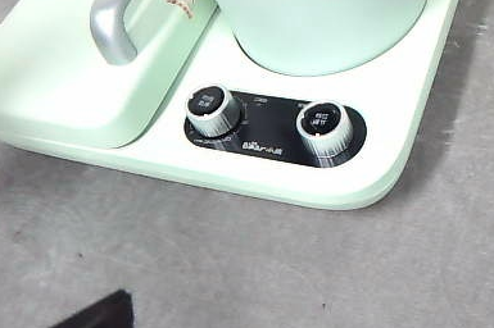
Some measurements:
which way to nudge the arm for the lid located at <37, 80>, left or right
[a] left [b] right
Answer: a
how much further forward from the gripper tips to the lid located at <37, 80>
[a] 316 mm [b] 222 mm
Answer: a
